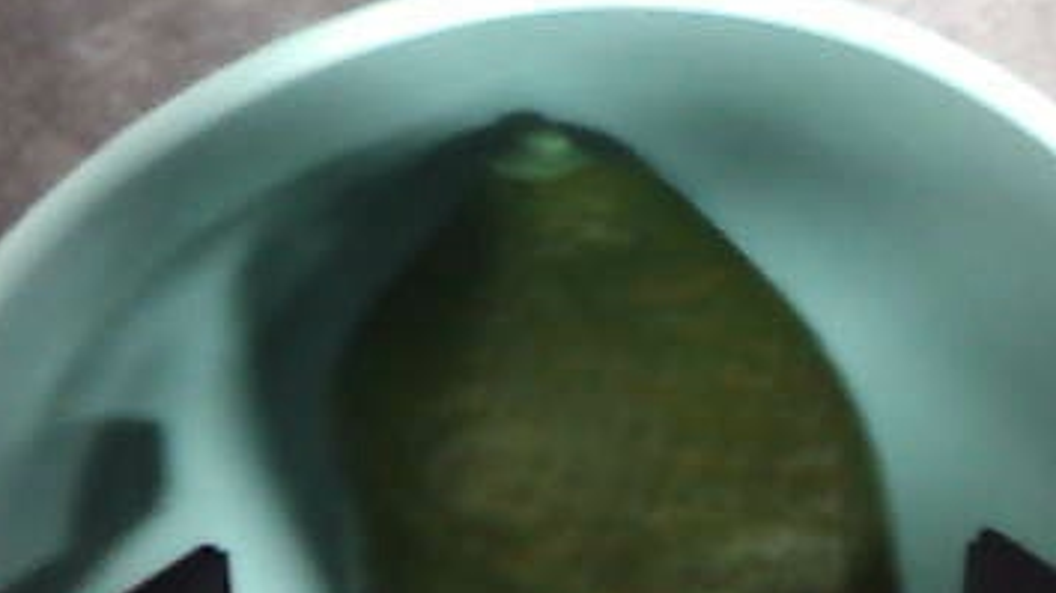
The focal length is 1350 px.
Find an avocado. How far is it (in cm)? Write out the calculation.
Pixel: (627, 552)
Edge pixels: (364, 579), (886, 520)
Size in pixels = sqrt((886 - 364)^2 + (579 - 520)^2) = 525 px
Real size ≈ 4.4 cm
Distance = focal length * real size / size in pixels = 1350 * 4.4 / 525 = 11.3 cm
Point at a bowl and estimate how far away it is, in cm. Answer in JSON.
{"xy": [1030, 344], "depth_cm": 13.2}
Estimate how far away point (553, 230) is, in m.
0.119
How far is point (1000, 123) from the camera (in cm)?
11.0
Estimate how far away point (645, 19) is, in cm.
10.6
